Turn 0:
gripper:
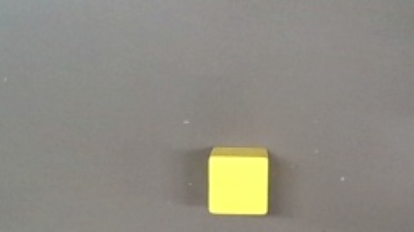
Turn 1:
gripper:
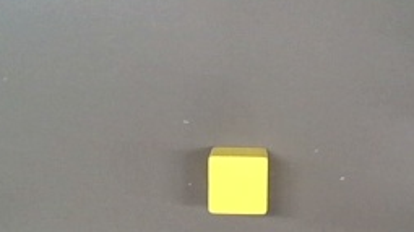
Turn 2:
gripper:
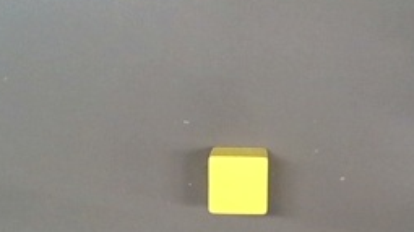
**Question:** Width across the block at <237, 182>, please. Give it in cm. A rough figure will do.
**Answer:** Around 5 centimeters across.

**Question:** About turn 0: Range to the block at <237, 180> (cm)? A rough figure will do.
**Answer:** Approximately 52 centimeters.

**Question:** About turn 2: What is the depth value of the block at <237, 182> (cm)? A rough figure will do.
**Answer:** 53 centimeters.

